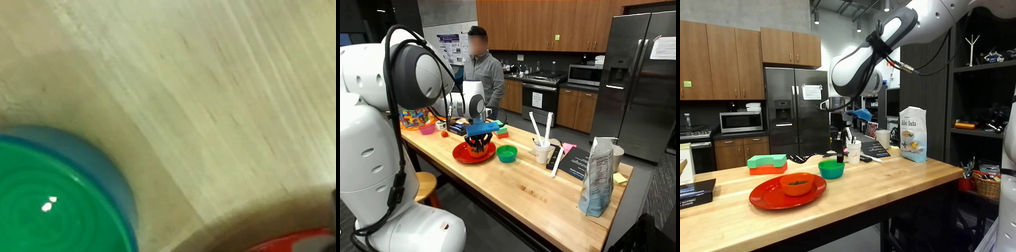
If I'm looking through this camera, how far away is point (324, 170)? Round it.
28 centimetres

What distance is the green bowl at (35, 221) from the camera at? Round it.
31 centimetres

What's the depth to point (147, 172)? Round it.
30 centimetres

Depth estimate for point (281, 244), please. Round it.
27 centimetres

Work out how far the green bowl at (35, 221) is from point (242, 221). Round it.
11 centimetres

What is the depth value of point (308, 187)? Round it.
29 centimetres

how far is point (215, 105) from point (324, 170) in real life
Round it.
7 centimetres

Point (279, 176) is how far from point (147, 172)? Round it.
7 centimetres

